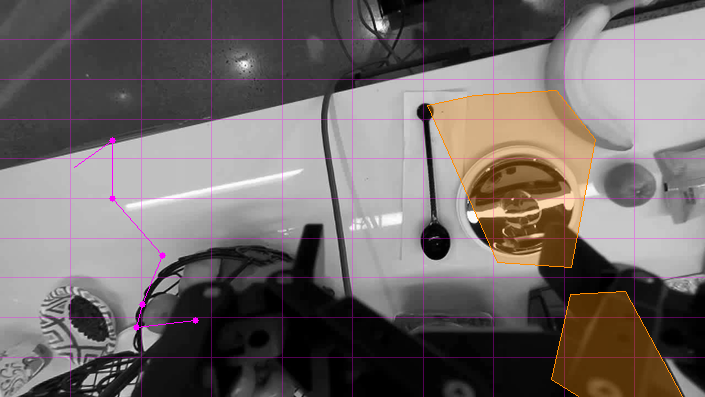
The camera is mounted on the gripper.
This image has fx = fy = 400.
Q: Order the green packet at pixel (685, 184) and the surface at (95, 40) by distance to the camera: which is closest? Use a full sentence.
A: Of the green packet at pixel (685, 184) and the surface at (95, 40), the one in front from the camera's view is the green packet at pixel (685, 184).
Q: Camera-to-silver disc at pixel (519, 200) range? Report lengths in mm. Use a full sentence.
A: The camera sees the silver disc at pixel (519, 200) at a depth of 505 millimetres.
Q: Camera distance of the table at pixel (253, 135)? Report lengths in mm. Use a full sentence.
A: From the lens, the table at pixel (253, 135) is about 579 millimetres away.
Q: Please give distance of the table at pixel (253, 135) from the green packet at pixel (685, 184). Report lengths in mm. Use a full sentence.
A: The actual distance between the table at pixel (253, 135) and the green packet at pixel (685, 184) is close to 548 millimetres.
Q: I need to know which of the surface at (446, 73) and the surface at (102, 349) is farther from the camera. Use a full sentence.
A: From the camera's viewpoint, the farther of the surface at (446, 73) and the surface at (102, 349) is the surface at (102, 349).
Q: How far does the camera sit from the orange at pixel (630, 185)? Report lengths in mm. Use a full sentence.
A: Looking through the camera, the orange at pixel (630, 185) is about 466 millimetres away.
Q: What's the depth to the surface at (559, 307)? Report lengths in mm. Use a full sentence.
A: The distance from the camera to the surface at (559, 307) comes out to 500 millimetres.
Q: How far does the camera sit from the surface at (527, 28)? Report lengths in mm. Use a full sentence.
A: From where the picture was taken, the surface at (527, 28) is about 1191 millimetres away.
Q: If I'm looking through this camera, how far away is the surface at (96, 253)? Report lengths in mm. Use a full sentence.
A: The z-distance from the camera to the surface at (96, 253) is 679 millimetres.
